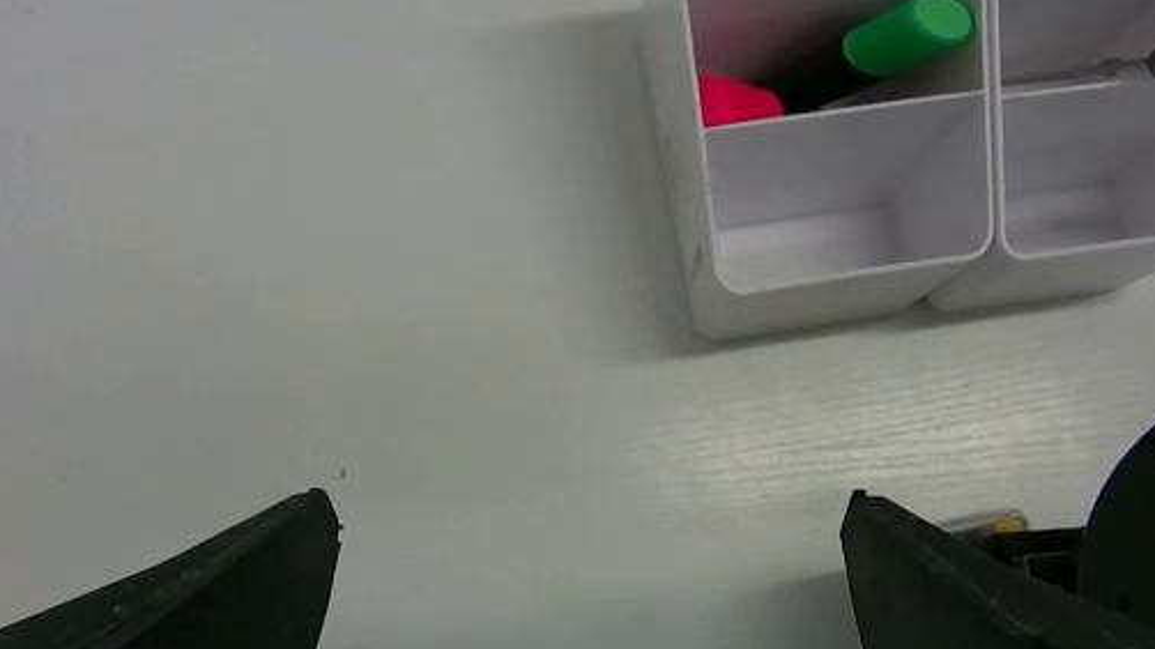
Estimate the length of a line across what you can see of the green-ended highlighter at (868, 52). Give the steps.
Actual span ≈ 1.9 cm
Endpoints: (857, 28), (882, 80)
Apparent span = sqrt((882 - 857)^2 + (80 - 28)^2) = 58 px
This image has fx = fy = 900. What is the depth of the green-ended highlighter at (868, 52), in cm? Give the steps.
Distance = focal length * actual span / apparent span = 900 * 1.9 / 58 = 29.5 cm
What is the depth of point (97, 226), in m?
0.357
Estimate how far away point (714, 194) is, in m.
0.326
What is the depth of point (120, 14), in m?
0.373
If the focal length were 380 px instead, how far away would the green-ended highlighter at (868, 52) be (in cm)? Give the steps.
Distance = focal length * actual span / apparent span = 380 * 1.9 / 58 = 12.4 cm
